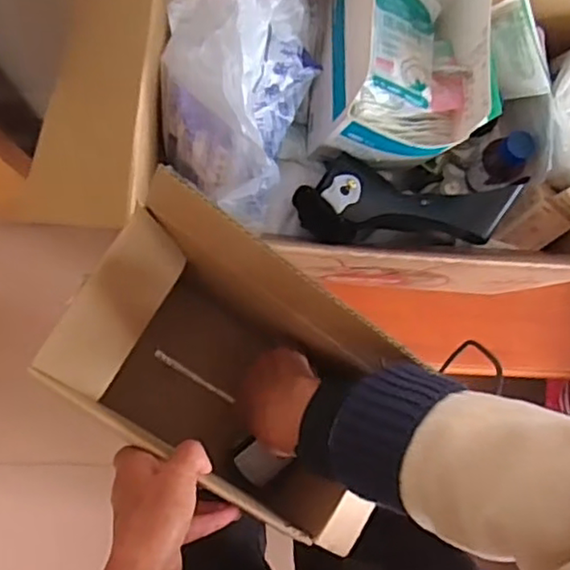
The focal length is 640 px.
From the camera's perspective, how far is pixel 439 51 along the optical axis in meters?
0.62

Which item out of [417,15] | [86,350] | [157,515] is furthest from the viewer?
[417,15]

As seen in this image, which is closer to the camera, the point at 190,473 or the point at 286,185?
the point at 190,473

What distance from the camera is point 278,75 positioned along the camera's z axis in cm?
53.4

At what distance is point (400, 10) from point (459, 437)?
0.39 metres

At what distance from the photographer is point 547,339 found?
2.665 feet

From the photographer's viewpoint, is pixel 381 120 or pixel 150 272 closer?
pixel 150 272

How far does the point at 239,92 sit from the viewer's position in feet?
1.64

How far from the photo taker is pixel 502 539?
0.986 ft

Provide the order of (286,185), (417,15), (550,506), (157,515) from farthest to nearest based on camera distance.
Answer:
1. (286,185)
2. (417,15)
3. (157,515)
4. (550,506)

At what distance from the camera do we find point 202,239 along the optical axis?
0.43 meters

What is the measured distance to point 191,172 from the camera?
0.62 m

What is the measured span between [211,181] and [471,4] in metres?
0.27

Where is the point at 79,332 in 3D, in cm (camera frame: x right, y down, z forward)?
(-13.7, 3.2, 43.4)

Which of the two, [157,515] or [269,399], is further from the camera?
[269,399]

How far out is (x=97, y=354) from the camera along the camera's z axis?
1.479 ft

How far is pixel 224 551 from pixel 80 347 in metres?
0.29

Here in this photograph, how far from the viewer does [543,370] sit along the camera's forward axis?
2.663 feet

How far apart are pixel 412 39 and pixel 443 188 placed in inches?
6.63

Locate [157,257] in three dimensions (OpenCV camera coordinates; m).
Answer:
(-0.091, -0.019, 0.469)

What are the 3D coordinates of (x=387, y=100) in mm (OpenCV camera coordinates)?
(86, -154, 558)

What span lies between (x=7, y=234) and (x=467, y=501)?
978mm
